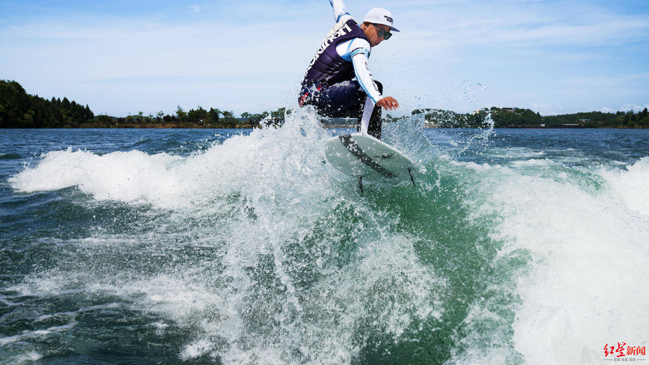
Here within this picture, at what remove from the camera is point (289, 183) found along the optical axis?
4.24 metres

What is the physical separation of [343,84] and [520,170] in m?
3.58

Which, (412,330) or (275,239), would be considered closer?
(412,330)

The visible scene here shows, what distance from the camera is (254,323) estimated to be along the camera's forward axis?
280 cm

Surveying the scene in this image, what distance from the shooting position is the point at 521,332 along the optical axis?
98.3 inches

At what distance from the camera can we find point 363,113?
4.29m

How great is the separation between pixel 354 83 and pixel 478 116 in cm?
203

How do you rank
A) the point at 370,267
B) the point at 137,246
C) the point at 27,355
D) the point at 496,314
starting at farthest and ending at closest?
1. the point at 137,246
2. the point at 370,267
3. the point at 496,314
4. the point at 27,355

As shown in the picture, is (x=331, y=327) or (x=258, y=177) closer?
(x=331, y=327)

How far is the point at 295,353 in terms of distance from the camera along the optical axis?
257 cm

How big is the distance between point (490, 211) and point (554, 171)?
274 centimetres

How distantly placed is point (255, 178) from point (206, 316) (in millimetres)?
2099

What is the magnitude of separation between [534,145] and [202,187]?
17.1 meters

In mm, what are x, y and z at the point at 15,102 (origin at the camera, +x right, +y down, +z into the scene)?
(-65241, -16934, 70500)

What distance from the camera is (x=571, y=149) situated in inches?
568

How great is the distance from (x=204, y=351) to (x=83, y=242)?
8.46 feet

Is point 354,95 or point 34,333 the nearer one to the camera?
point 34,333

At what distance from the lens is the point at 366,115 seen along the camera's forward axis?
14.0ft

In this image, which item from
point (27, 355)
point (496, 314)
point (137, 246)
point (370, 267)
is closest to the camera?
point (27, 355)

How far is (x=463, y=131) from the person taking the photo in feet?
31.1

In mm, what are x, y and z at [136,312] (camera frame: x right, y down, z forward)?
(-1577, 1086, 2799)

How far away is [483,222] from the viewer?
3678 mm

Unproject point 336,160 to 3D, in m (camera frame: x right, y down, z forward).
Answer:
(0.15, -0.29, 4.29)
